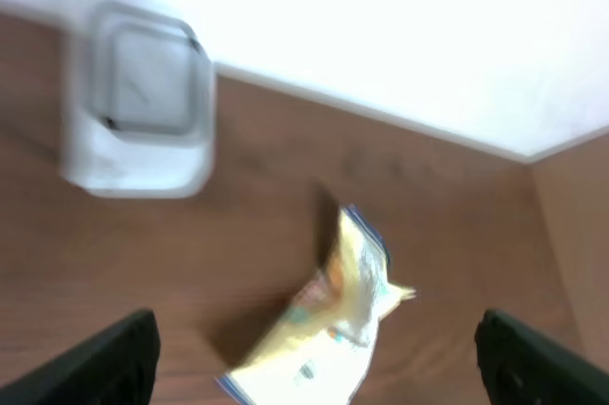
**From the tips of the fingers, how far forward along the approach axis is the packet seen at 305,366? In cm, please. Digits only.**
14.1

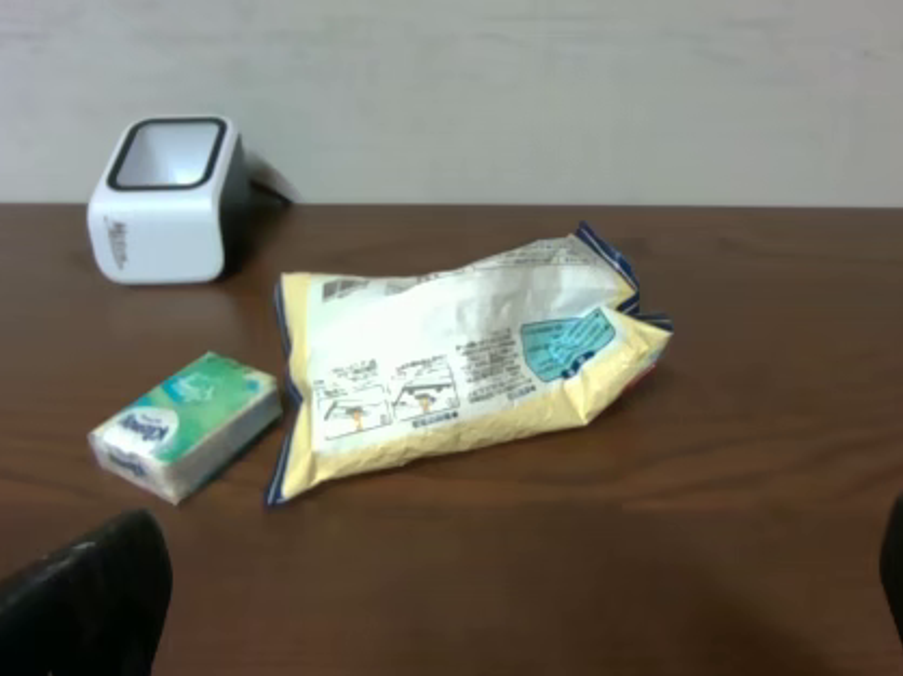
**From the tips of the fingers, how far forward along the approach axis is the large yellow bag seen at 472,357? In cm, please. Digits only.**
22.1

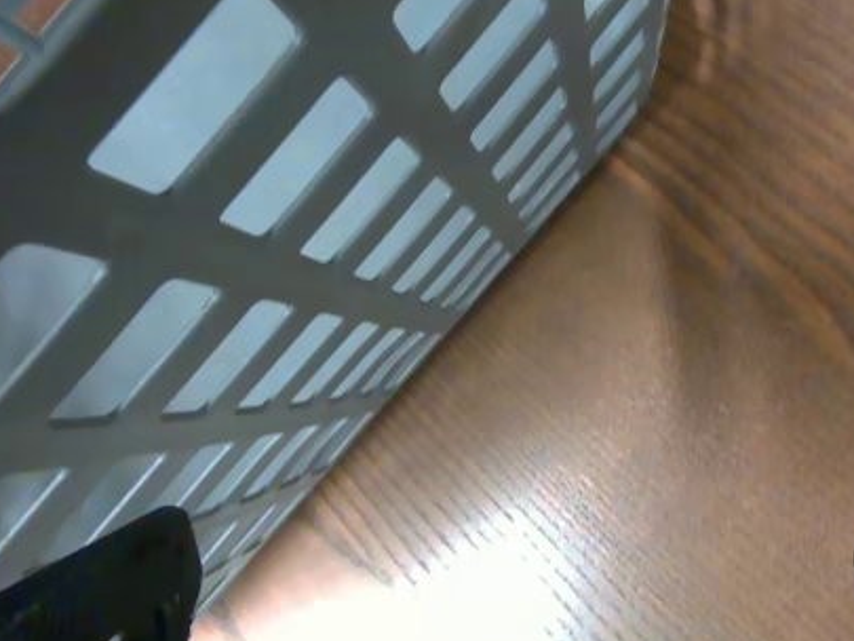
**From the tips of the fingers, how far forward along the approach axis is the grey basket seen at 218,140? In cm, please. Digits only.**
1.2

